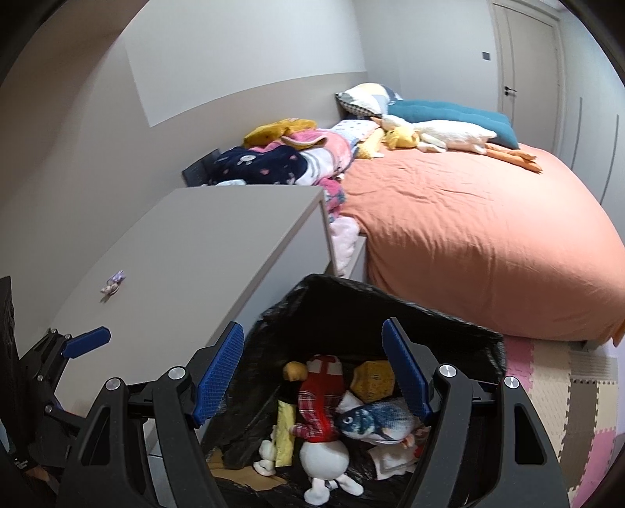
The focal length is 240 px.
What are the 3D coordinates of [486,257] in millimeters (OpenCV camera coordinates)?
(568, -16, 639)

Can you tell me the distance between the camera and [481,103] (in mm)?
1698

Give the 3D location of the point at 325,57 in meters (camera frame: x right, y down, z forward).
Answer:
(0.077, -1.420, 1.206)

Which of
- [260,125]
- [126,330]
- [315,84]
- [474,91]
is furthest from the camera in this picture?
[474,91]

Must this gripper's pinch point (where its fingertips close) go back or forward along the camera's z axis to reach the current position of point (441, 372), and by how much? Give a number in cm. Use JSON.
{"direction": "back", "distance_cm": 5.9}

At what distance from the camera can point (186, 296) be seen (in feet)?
0.94

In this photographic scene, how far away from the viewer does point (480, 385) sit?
6.8 centimetres

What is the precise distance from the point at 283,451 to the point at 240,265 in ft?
1.11

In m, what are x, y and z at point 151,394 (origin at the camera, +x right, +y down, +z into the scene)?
(-0.059, 0.048, 0.062)

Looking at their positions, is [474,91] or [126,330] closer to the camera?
[126,330]

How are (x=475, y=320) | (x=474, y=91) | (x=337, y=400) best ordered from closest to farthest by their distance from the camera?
(x=337, y=400) → (x=475, y=320) → (x=474, y=91)

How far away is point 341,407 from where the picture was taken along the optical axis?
346 millimetres

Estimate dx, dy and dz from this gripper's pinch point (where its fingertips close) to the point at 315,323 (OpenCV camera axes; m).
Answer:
(0.000, 0.063, 0.255)

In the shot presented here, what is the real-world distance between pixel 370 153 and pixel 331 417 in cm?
121.3

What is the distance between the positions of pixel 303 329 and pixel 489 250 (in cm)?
66.4

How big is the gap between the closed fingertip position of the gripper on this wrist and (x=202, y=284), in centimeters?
22.5

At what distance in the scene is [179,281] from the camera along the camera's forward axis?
1.019 ft

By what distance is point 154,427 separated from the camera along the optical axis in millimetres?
160

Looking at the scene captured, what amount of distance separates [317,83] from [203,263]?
1.44 metres

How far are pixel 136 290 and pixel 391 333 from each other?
39.4cm

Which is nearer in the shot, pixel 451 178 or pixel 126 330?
pixel 126 330

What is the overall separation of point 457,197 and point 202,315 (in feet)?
3.14

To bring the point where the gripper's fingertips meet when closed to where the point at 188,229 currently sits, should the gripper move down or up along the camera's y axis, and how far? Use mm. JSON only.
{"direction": "up", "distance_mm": 99}

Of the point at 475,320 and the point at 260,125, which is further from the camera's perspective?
the point at 260,125

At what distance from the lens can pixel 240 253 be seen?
0.33m

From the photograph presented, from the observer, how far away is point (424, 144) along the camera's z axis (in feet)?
3.86

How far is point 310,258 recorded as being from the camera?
435 millimetres
